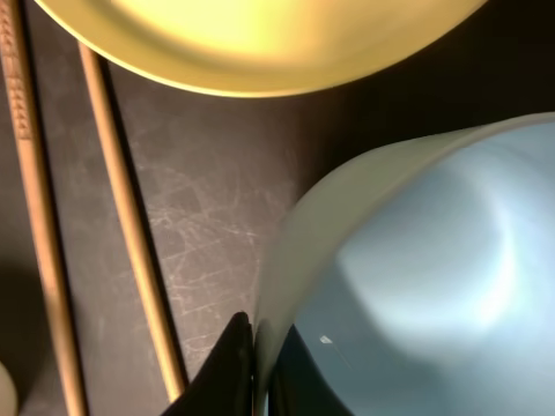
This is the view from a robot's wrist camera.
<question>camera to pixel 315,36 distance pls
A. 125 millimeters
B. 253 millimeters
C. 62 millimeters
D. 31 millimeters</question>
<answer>A. 125 millimeters</answer>
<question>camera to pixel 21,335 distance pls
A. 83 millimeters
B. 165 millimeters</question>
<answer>B. 165 millimeters</answer>
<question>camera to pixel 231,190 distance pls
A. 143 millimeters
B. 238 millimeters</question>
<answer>A. 143 millimeters</answer>
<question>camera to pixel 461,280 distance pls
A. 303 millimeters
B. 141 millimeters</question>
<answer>B. 141 millimeters</answer>
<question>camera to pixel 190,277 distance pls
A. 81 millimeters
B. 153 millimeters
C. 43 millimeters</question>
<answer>B. 153 millimeters</answer>
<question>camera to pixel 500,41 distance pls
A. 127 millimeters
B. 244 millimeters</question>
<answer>A. 127 millimeters</answer>
